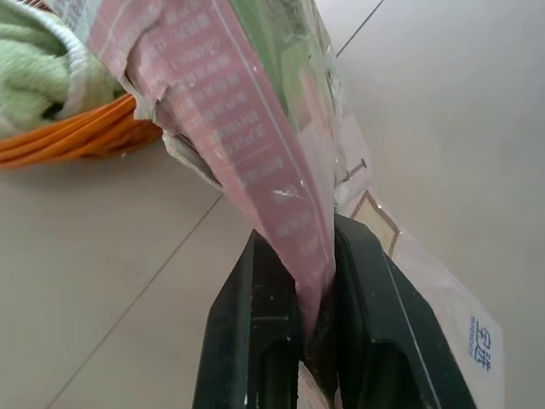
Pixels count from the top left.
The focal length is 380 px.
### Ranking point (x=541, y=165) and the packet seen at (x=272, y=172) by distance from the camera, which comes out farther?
Point (x=541, y=165)

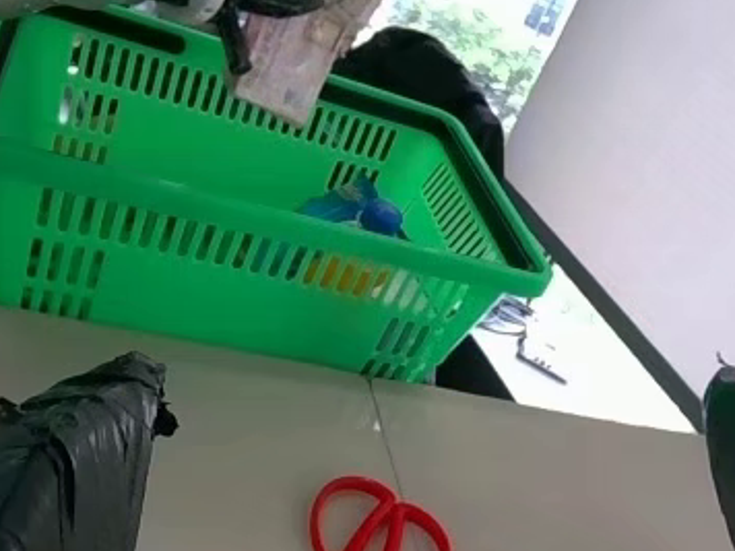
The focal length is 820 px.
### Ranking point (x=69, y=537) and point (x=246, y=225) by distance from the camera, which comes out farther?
Point (x=246, y=225)

